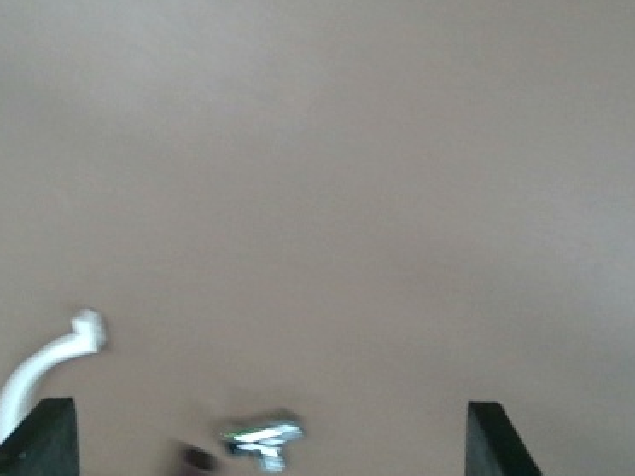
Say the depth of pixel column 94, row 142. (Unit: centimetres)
52.0 centimetres
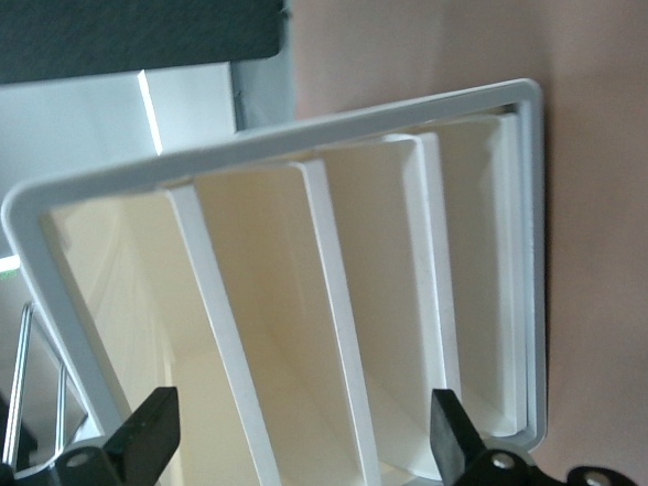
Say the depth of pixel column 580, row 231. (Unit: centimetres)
26.7 centimetres
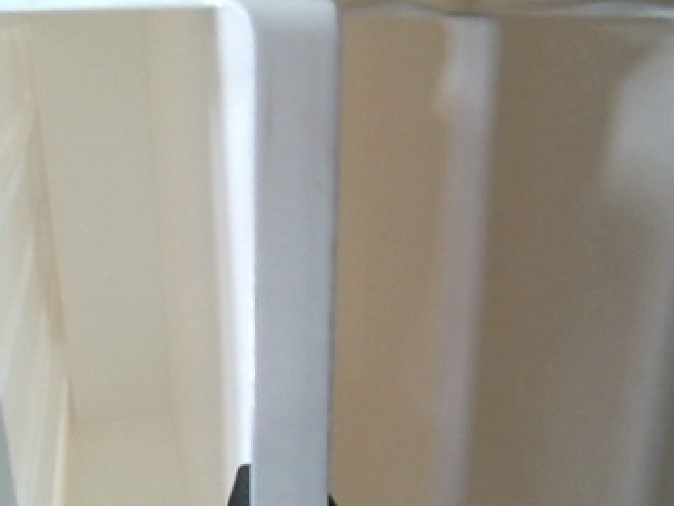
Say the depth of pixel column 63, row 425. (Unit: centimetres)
36.3 centimetres
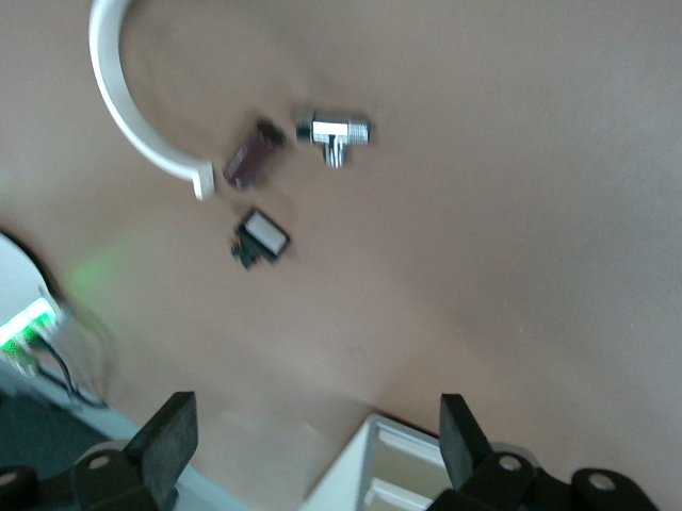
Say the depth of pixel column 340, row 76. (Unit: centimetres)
31.7 centimetres
